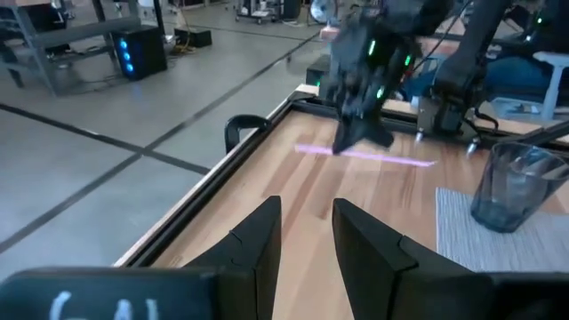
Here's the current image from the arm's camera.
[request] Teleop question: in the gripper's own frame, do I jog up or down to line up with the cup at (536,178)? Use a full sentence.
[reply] For pointing at the cup at (536,178), the required vertical shift in the tool frame is down.
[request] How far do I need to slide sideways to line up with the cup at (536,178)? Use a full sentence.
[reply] The lateral shift required before the jaws line up with the cup at (536,178) is 0.303 m to the right.
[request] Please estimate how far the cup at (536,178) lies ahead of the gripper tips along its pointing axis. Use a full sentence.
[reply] Depth-wise, along the approach, the cup at (536,178) lies in front of the fingers by 0.234 m.
